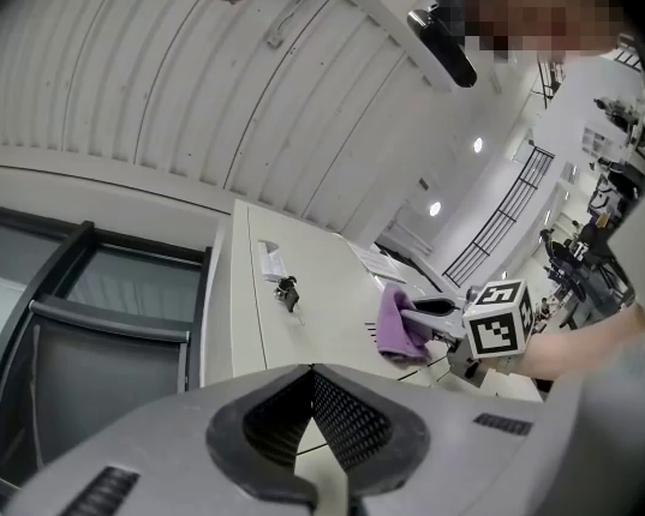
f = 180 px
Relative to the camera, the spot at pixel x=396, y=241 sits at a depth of 17.7 ft.
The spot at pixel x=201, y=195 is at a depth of 3.7 ft.
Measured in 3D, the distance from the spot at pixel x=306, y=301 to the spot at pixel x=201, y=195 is 4.4 ft.
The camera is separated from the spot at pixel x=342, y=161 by 4.9 ft.
